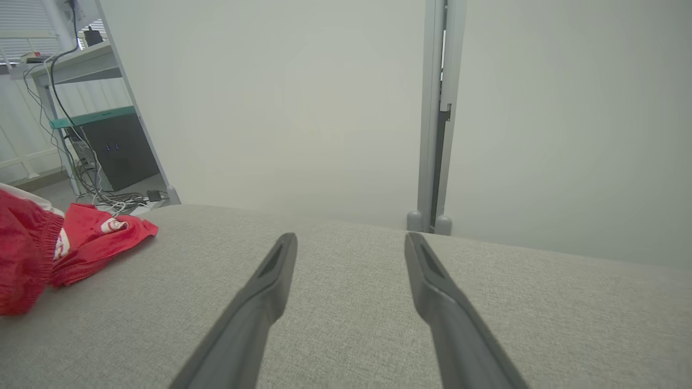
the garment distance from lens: 34 cm
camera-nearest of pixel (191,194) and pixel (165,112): pixel (165,112)
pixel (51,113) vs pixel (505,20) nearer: pixel (505,20)
